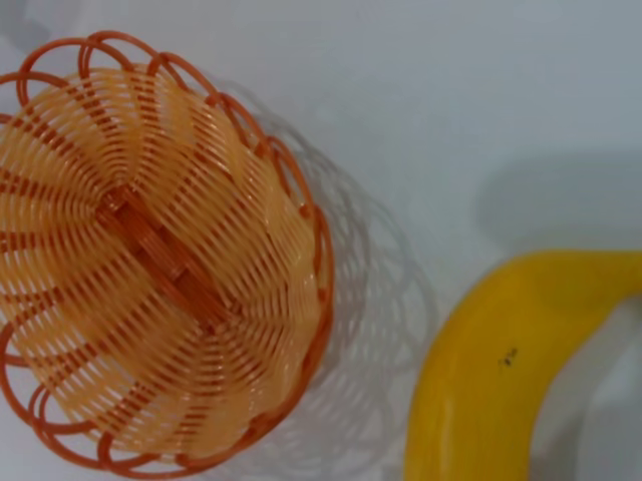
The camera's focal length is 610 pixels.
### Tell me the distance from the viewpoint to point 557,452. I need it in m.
Roughly 0.191 m

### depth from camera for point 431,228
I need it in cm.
Roughly 22.5 cm

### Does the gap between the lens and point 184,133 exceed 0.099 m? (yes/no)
Yes

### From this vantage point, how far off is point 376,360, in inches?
Roughly 8.5 in

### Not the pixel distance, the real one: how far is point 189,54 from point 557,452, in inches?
Roughly 8.7 in

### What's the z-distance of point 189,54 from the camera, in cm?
Roughly 27.9 cm

